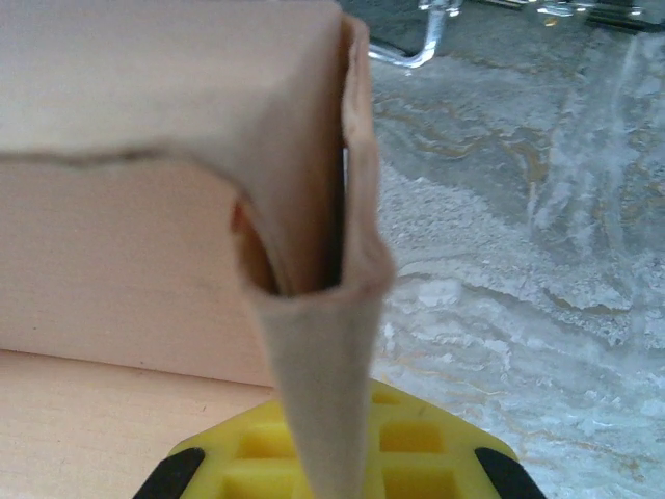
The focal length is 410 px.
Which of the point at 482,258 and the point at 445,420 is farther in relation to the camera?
the point at 482,258

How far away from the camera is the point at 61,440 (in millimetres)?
112

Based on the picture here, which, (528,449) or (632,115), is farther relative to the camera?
(528,449)

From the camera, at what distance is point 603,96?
0.657 feet

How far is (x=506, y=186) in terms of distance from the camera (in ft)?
0.710

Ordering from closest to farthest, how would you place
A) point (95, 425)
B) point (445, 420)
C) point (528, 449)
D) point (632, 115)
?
point (445, 420) < point (95, 425) < point (632, 115) < point (528, 449)

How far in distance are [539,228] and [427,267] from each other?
6.2 centimetres

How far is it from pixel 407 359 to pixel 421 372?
0.011m

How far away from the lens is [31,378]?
113mm

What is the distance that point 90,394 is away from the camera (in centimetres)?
11.2

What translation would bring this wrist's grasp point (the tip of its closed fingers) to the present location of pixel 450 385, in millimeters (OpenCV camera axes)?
(65, 42, 137)

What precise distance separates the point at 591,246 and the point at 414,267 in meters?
0.091

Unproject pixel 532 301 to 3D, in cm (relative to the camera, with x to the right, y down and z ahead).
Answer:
(10.6, 2.8, 21.5)

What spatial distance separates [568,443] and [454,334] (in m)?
0.081

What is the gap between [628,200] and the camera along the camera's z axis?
0.655ft

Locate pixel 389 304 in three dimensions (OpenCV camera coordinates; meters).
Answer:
(0.032, 0.032, 0.239)

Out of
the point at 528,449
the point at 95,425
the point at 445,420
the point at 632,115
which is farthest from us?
the point at 528,449

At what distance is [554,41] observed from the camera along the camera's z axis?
8.08 inches

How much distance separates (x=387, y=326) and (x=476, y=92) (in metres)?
0.140

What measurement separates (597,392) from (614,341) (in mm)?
28

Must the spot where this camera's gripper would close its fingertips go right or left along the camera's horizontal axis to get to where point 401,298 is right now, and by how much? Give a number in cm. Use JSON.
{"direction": "right", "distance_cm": 3.8}

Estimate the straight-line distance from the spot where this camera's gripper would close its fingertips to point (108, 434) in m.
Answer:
0.068

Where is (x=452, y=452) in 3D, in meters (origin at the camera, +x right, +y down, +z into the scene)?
(0.018, 0.031, 0.062)

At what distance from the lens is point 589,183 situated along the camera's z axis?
204 mm

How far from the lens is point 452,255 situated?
22.7 cm

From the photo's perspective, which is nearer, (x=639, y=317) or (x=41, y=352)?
(x=41, y=352)

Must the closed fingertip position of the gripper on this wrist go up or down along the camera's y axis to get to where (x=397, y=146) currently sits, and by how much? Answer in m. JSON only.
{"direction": "up", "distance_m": 0.095}
